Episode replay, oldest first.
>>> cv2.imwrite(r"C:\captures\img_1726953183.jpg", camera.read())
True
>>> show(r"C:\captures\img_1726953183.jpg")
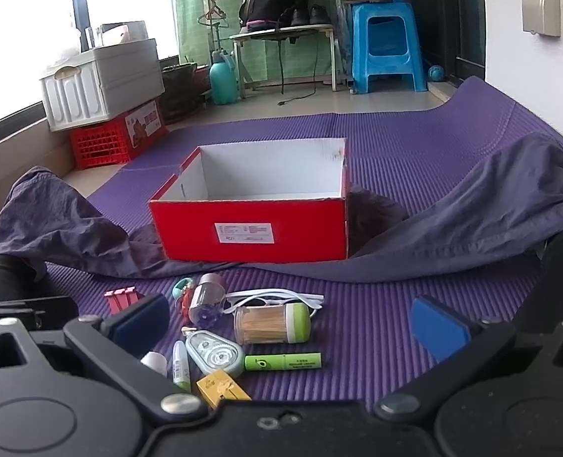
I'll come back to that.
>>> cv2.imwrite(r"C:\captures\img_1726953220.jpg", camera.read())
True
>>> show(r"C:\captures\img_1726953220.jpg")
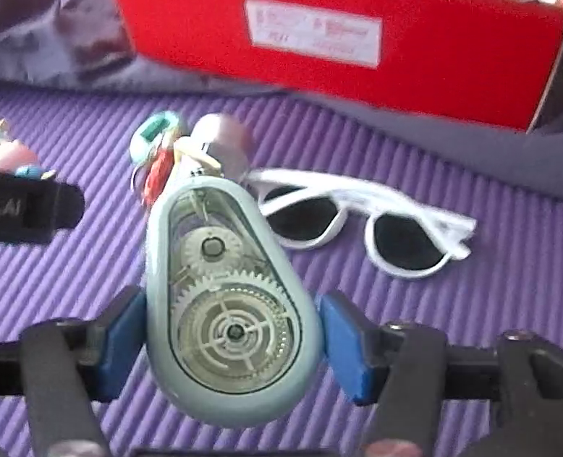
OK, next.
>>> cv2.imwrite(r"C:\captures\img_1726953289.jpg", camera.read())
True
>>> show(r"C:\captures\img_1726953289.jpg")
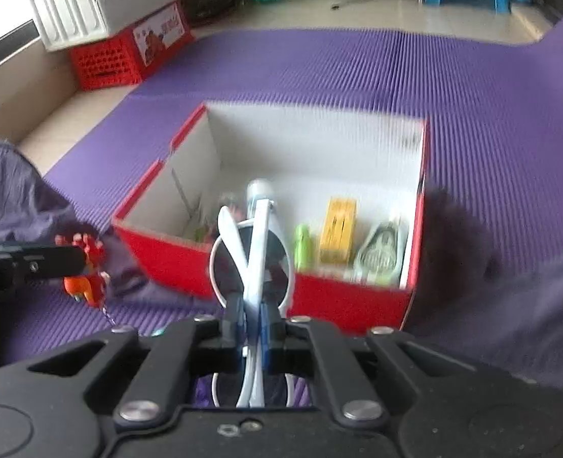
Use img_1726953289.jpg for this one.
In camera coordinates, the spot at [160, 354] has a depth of 74 millimeters.
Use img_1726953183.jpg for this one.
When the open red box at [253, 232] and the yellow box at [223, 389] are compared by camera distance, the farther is the open red box.
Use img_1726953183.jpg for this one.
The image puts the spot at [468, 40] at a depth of 1392 millimeters.
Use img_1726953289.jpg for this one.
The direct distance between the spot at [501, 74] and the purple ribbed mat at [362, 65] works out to 327 millimeters.
